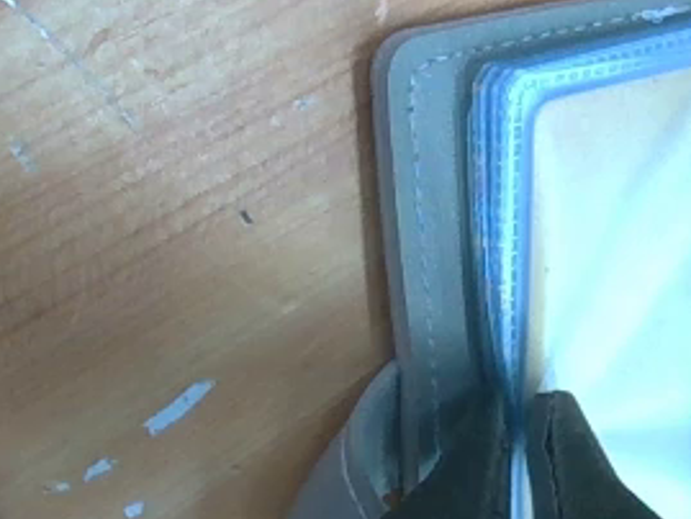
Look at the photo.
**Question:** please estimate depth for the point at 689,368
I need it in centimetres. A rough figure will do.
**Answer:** 16 centimetres

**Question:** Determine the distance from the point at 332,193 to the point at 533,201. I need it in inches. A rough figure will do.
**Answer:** 1 inch

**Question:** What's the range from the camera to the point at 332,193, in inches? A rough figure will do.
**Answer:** 5 inches

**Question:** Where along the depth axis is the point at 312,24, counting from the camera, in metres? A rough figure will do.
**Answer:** 0.12 metres

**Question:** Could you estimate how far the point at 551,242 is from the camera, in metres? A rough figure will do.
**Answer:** 0.14 metres

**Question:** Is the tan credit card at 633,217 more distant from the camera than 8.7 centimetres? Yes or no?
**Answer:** yes

